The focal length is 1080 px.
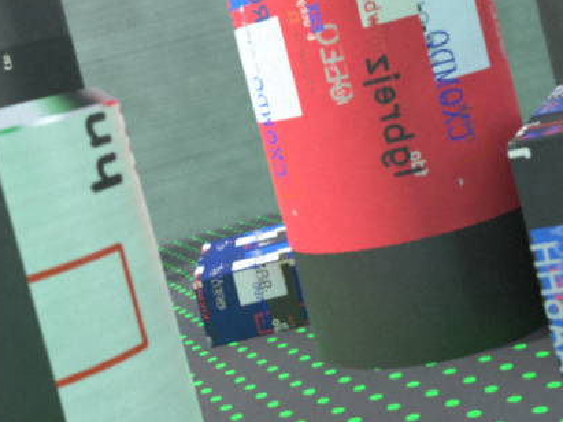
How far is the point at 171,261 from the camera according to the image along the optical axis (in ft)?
2.200

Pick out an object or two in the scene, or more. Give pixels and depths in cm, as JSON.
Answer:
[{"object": "can", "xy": [13, 343], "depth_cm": 20.7}]

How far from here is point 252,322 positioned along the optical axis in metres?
0.433

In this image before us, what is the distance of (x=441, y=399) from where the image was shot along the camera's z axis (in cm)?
31.5

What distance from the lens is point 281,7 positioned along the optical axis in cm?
34.1

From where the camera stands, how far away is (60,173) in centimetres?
21.2

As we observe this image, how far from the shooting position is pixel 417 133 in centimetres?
33.8

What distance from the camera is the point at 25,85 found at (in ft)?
1.981

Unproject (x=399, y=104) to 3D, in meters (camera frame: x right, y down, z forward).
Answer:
(0.036, -0.033, 0.336)

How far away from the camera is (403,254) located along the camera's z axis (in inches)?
13.53
